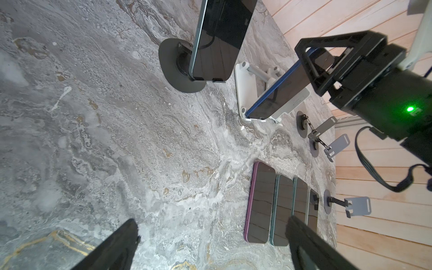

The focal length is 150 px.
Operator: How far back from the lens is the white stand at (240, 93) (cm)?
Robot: 31.4
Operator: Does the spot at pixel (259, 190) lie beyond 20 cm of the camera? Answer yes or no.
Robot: yes
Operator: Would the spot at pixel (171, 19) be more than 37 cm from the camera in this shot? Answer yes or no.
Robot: no
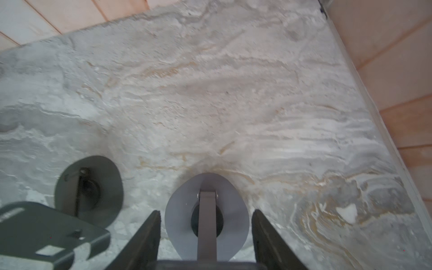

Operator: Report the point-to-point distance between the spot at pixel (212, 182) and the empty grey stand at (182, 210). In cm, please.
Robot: 4.2
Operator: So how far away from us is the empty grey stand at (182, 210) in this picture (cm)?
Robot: 15.9
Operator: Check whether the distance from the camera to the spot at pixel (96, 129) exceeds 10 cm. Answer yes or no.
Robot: yes
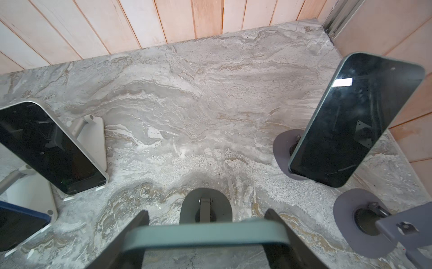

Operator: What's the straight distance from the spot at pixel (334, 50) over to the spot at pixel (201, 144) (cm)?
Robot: 35.7
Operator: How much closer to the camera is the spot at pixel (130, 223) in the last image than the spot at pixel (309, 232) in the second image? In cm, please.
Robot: 7.9
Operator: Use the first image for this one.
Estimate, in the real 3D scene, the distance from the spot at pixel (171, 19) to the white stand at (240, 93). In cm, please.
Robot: 17.0
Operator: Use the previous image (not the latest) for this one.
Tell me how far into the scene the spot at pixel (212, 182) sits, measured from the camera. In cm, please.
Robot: 16.3
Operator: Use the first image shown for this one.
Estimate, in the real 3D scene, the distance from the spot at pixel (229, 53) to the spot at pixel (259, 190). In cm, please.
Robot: 24.6
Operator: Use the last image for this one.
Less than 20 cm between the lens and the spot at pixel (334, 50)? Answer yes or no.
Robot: no
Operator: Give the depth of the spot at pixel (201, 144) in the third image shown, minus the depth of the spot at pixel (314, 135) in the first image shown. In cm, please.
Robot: -19.7
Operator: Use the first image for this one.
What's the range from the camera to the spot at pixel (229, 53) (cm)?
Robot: 19.9
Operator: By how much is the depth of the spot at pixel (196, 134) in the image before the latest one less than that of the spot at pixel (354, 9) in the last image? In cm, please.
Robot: 14.6
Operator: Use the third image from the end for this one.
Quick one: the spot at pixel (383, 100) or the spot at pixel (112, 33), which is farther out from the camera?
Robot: spot at pixel (112, 33)
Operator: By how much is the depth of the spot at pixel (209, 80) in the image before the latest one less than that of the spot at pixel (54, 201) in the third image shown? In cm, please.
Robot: 5.9
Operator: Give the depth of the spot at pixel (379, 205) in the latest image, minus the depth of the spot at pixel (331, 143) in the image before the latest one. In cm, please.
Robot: 4.1
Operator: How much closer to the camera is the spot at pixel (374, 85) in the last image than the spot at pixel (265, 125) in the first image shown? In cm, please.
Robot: 21.2
